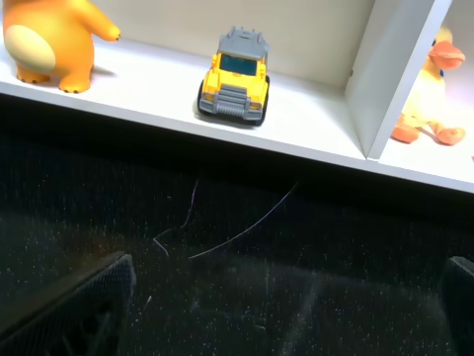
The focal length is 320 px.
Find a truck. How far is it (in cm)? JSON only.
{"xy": [236, 83], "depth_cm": 27.4}
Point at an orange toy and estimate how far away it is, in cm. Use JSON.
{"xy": [49, 26], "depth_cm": 25.0}
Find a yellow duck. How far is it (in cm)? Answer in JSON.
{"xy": [423, 110], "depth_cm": 35.0}
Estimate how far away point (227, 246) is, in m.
0.298
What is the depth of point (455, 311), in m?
0.090
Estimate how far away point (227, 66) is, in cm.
27.6
